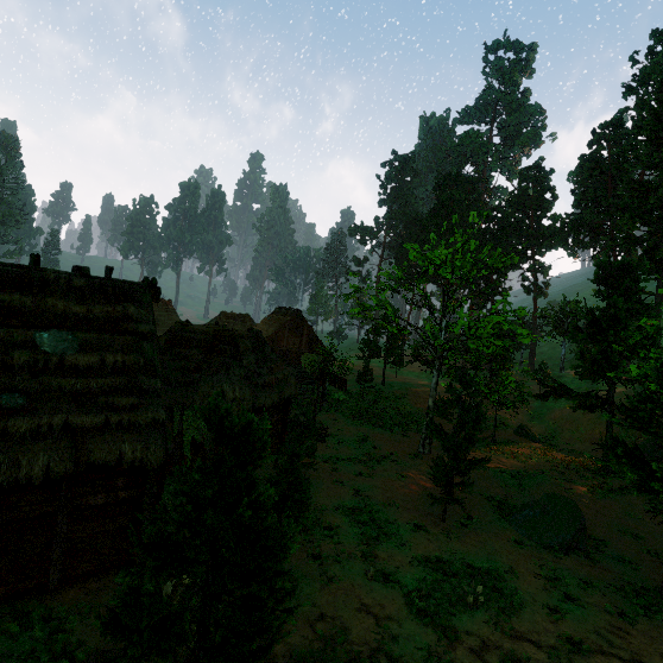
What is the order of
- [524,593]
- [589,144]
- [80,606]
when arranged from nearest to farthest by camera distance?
1. [80,606]
2. [524,593]
3. [589,144]

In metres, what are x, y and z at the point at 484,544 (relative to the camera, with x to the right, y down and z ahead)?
(5.86, 8.17, 14.70)

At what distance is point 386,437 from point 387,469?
15.0ft

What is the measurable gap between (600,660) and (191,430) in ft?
49.5

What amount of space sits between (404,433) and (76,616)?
70.9ft

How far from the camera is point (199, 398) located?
15804 mm

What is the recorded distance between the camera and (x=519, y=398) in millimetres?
26358

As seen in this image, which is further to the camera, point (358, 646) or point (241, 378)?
point (241, 378)

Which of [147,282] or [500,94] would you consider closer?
[147,282]

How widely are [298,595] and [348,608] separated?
143 centimetres

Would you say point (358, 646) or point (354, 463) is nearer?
point (358, 646)

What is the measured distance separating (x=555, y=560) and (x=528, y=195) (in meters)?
53.9

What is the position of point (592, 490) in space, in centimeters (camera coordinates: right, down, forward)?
(1361, 827, 1983)

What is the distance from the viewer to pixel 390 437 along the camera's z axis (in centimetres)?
2582

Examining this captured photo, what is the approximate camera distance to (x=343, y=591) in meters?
11.4

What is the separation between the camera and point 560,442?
1199 inches

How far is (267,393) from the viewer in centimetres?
1815

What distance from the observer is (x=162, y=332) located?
2000 inches

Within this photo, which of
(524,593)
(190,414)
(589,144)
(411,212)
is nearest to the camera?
(524,593)

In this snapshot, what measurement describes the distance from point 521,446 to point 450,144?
54680 mm

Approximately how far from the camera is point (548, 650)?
997 cm

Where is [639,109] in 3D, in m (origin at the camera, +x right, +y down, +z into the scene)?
(36.93, -26.53, 44.29)

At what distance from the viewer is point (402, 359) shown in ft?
139
